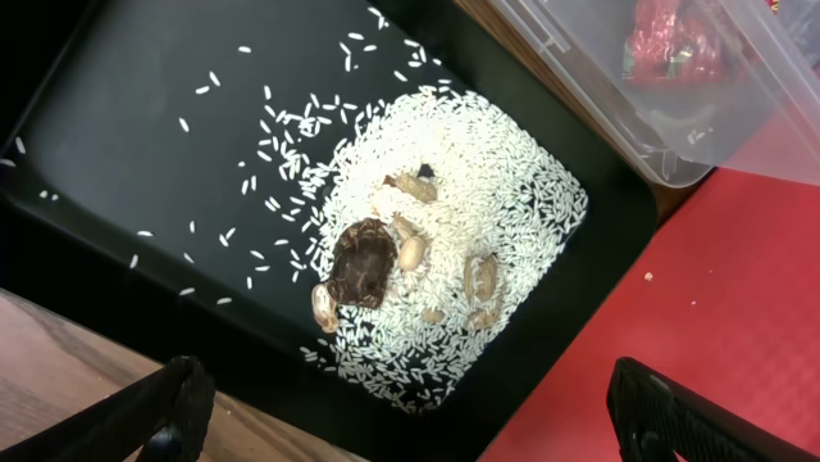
Q1. Find the depth of the black tray at [69, 241]. Measure in mm. A rough figure will do.
A1. About 185 mm.

Q2. Give the lateral move that would center the gripper on the black tray at [69, 241]. Measure in mm. A rough figure will do.
A2. 153 mm left.

